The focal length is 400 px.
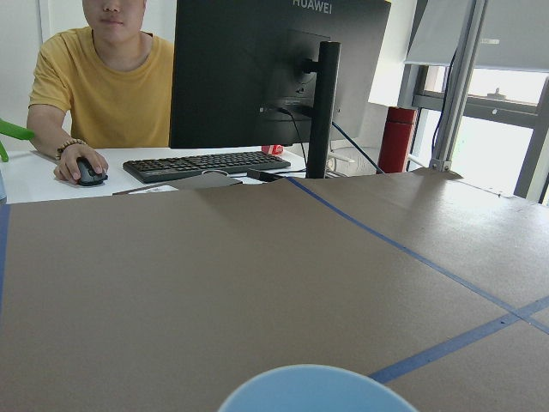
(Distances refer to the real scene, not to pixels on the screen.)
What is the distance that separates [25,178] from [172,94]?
1.484 feet

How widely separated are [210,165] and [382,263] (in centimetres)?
69.0

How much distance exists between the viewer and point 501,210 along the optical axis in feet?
2.14

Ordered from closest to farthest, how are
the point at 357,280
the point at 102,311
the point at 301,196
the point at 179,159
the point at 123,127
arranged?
the point at 102,311
the point at 357,280
the point at 301,196
the point at 179,159
the point at 123,127

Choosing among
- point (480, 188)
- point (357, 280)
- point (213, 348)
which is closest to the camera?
point (213, 348)

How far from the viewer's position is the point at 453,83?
2.591 feet

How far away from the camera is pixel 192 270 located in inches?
14.85

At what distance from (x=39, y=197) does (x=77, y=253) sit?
18.12 inches

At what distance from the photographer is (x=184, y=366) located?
0.855 ft

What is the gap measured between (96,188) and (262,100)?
1.320ft

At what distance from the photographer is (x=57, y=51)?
3.518 ft

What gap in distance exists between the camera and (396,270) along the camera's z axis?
41.9cm

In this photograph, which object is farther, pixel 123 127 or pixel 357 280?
pixel 123 127

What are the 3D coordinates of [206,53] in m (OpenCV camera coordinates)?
(-0.111, -0.245, 0.642)

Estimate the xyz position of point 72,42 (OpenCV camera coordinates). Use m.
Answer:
(-0.550, -0.441, 1.074)

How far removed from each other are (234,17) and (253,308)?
0.51 meters

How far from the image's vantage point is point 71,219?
459 millimetres

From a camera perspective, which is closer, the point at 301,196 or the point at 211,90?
the point at 301,196

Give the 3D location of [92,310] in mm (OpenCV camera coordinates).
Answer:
(-142, 82, 307)

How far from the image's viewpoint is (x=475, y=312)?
36.0 centimetres

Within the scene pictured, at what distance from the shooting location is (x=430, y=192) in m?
0.71

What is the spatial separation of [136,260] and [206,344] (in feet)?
0.46
